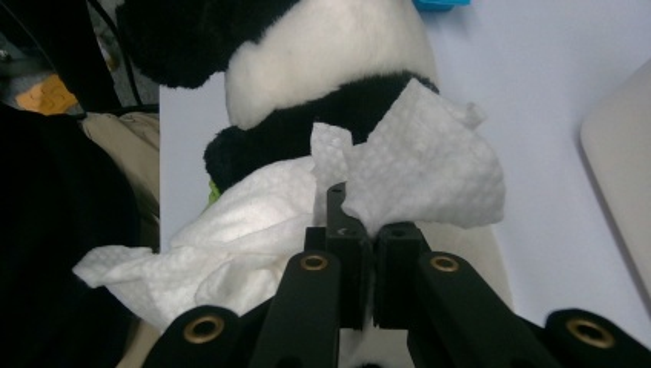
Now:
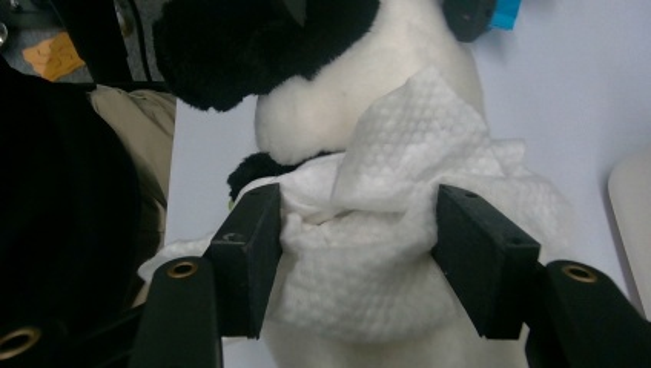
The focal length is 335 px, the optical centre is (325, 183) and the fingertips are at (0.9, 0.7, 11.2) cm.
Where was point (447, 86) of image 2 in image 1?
[386, 38]
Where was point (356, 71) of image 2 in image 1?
[298, 30]
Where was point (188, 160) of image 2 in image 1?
[175, 164]
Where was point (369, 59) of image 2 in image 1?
[308, 17]
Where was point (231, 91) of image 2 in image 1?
[192, 62]
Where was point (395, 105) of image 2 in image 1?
[335, 58]
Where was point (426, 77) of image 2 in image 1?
[361, 31]
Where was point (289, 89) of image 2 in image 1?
[241, 55]
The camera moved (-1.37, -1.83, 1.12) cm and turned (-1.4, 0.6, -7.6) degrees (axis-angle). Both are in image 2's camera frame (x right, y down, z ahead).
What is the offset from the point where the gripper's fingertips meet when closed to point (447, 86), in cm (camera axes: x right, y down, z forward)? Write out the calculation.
In image 1: (386, 38)
Lens distortion: small
Corrected for the turn = (386, 38) rotated by (1.4, -0.6, 7.6) degrees = (402, 38)
Shift in y = 38 - 86 = -48 px
Pixels from centre = 38 - 183 = -145 px
Depth = (focal length * move down - pixels from centre * move ahead) / shift = (335 * (-1.83) - (-145) * 1.12) / (-48) = (-613.05 - (-162.4)) / (-48) = -450.65 / (-48) = 9.4 cm
Right of the camera = (x - centre x) * depth / focal length = (447 - 325) * 9.4 / 335 = 3.4 cm
Down from the camera = (y - centre y) * depth / focal length = (86 - 183) * 9.4 / 335 = -2.7 cm
From the fingertips = (right, down, depth) - fingertips = (3.4, -2.7, 9.4) - (0.9, 0.7, 11.2) = (2.5, -3.4, -1.8) cm
Between the fingers? no
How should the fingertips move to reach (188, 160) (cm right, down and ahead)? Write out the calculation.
In image 1: (175, 164)
Lens distortion: small
Corrected for the turn = (175, 164) rotated by (1.4, -0.6, 7.6) degrees = (175, 136)
Shift in y = 136 - 160 = -24 px
Pixels from centre = 136 - 183 = -47 px
Depth = (focal length * move down - pixels from centre * move ahead) / shift = (335 * (-1.83) - (-47) * 1.12) / (-24) = (-613.05 - (-52.64)) / (-24) = -560.41 / (-24) = 23.4 cm
Right of the camera = (x - centre x) * depth / focal length = (188 - 325) * 23.4 / 335 = -9.6 cm
Down from the camera = (y - centre y) * depth / focal length = (160 - 183) * 23.4 / 335 = -1.6 cm
From the fingertips = (right, down, depth) - fingertips = (-9.6, -1.6, 23.4) - (0.9, 0.7, 11.2) = (-10.5, -2.3, 12.2) cm
Between the fingers? no
